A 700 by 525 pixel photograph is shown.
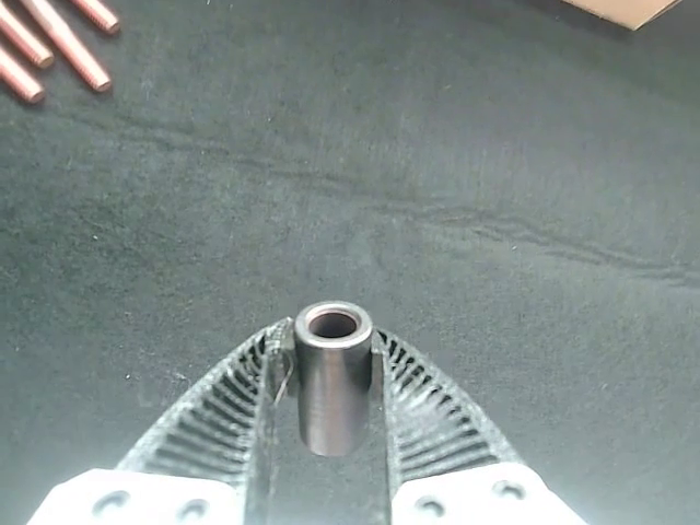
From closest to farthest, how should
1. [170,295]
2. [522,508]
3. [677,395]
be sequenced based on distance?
[522,508], [170,295], [677,395]

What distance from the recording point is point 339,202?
0.281 m

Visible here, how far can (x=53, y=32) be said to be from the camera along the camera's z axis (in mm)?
250

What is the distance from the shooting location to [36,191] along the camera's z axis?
0.228 meters

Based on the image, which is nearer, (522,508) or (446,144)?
(522,508)

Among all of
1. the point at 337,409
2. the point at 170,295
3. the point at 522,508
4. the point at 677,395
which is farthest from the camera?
the point at 677,395

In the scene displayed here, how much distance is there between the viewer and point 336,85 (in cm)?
30.1

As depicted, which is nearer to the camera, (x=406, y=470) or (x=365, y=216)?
(x=406, y=470)

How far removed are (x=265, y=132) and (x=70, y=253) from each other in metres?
0.116

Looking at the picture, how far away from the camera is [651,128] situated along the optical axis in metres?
0.394

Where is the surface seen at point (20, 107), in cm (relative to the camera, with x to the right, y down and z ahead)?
(-15.6, -7.0, 23.7)

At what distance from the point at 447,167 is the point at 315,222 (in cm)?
9.9

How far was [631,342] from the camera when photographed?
0.327 metres

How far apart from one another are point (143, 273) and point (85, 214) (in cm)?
3.8

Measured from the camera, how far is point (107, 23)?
25.9cm

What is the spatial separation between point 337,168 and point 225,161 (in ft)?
0.207

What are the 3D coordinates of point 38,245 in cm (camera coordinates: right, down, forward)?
(-13.7, -0.4, 22.2)

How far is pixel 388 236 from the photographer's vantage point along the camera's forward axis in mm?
287

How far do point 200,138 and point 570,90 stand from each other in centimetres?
27.5

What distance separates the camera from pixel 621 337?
32.5cm

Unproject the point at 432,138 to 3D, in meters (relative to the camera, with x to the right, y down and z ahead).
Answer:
(0.055, -0.074, 0.317)

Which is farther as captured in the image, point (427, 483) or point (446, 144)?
point (446, 144)

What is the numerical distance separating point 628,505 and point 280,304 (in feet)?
0.778
